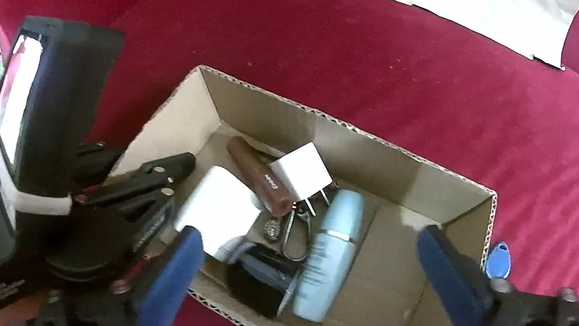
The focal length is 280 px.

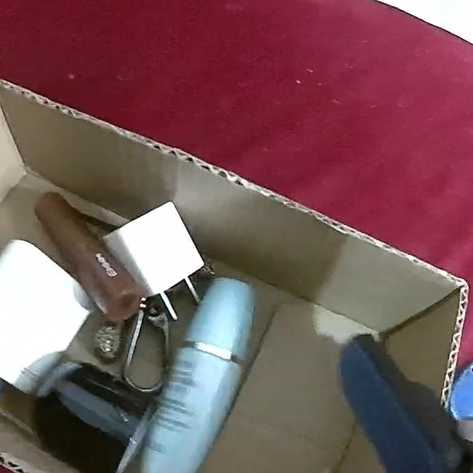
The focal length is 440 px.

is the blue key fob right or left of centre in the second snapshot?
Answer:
right
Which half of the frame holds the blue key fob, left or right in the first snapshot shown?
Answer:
right
